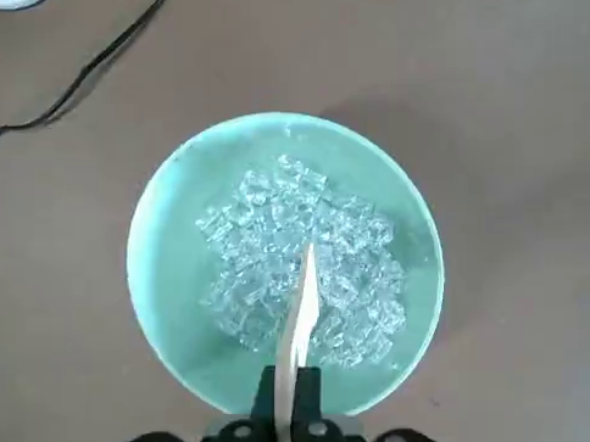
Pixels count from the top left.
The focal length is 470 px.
| shallower of the spot at column 504, row 88 and the flat light-tan wooden spoon at column 294, row 323 | The flat light-tan wooden spoon at column 294, row 323. |
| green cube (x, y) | No green cube in this image. |
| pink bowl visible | False. |
